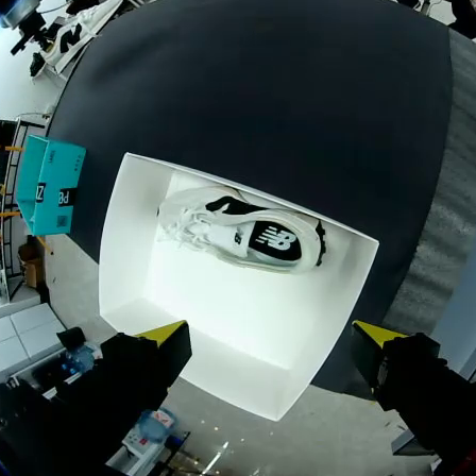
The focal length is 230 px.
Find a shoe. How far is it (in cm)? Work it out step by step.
Pixel: (210, 219)
Edge pixels: (230, 262), (250, 204)
Span in pixels = sqrt((250 - 230)**2 + (262 - 204)**2) = 61 px
True span ~ 8.8 cm
Distance = focal length * true span / span in pixels = 230 * 8.8 / 61 = 33.2 cm
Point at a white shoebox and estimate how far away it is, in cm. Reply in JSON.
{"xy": [265, 327], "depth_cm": 40.0}
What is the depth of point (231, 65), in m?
0.371
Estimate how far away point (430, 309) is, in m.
0.336
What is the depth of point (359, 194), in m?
0.349
